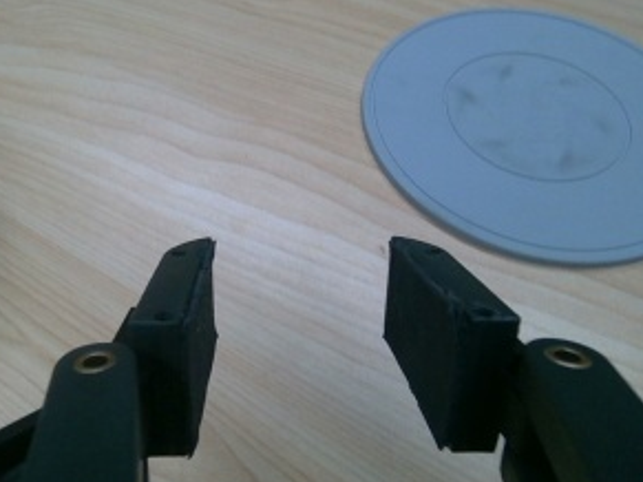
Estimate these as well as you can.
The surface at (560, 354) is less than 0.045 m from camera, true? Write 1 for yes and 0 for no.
0
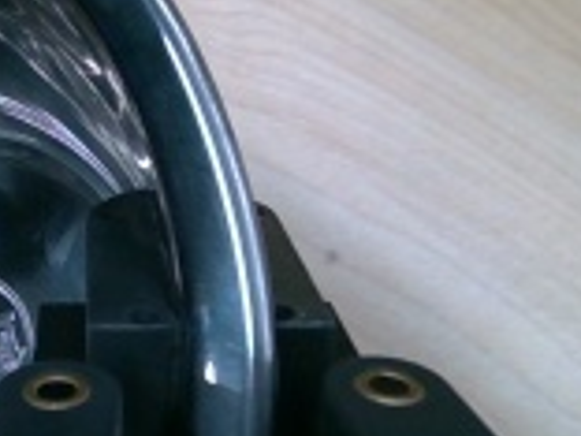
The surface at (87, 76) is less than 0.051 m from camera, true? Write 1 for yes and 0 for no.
0
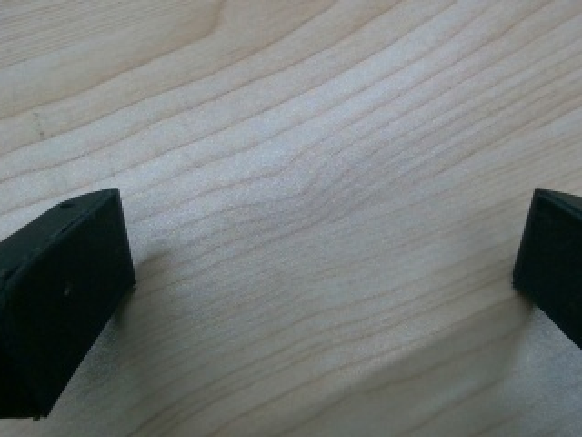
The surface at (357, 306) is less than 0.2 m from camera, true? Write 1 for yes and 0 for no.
1
